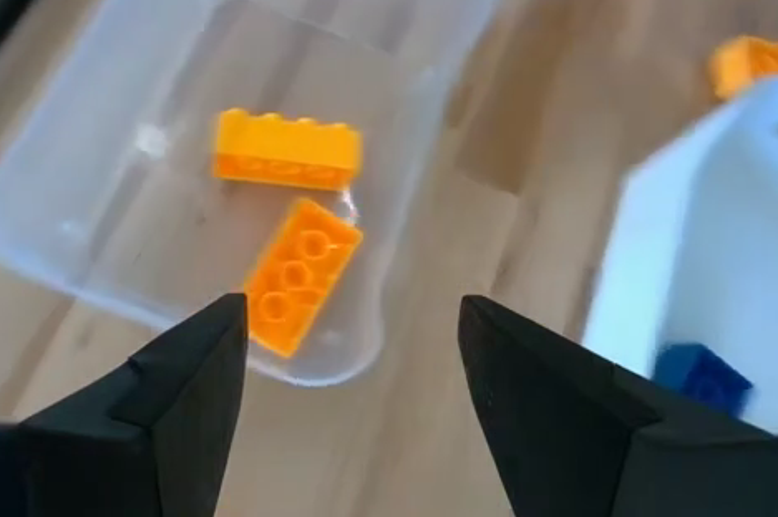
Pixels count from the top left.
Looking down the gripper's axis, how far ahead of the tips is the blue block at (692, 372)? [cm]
Around 11.4 cm.
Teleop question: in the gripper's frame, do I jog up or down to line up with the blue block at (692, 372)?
Down.
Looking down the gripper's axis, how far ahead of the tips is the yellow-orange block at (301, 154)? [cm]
Around 14.3 cm.
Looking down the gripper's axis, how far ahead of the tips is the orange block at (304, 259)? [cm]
Around 12.2 cm.
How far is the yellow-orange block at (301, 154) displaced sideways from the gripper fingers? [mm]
17 mm left.
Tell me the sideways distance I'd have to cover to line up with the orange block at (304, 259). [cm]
1.5 cm left.
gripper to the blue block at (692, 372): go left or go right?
Right.
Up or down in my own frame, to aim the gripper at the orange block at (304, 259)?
Down.
